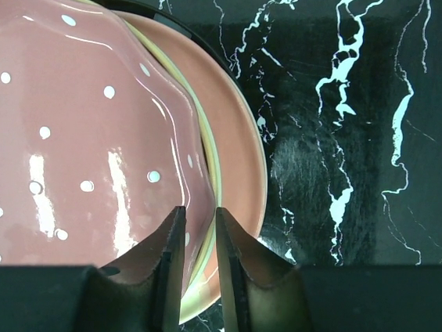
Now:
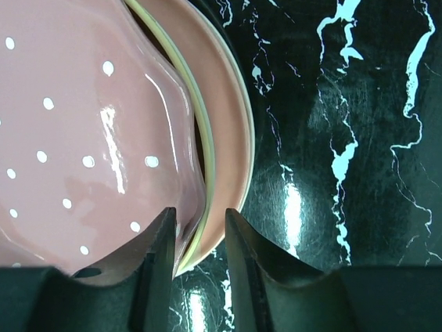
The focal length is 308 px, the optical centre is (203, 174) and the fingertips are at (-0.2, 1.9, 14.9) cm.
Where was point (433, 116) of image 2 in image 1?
[416, 165]
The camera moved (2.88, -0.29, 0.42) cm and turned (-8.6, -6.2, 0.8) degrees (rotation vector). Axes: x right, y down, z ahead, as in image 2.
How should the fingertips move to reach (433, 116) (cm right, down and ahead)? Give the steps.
In image 1: (416, 165)
Lens distortion: small
Corrected for the turn = (416, 165) rotated by (8.6, 6.2, -0.8) degrees = (473, 112)
Parallax in x = 473 − 433 = 40 px
Pixels from centre = 473 − 203 = 270 px
Depth = (focal length × move right − pixels from centre × move ahead) / parallax = (308 × 2.88 − 270 × 0.42) / 40 = (887.04 − 113.4) / 40 = 773.64 / 40 = 19.3 cm
Right of the camera ≈ 14.6 cm
Down from the camera ≈ -3.7 cm
Offset = (right, down, depth) − fingertips = (14.6, -3.7, 19.3) − (-0.2, 1.9, 14.9) = (14.8, -5.6, 4.4) cm
Between the fingers? no
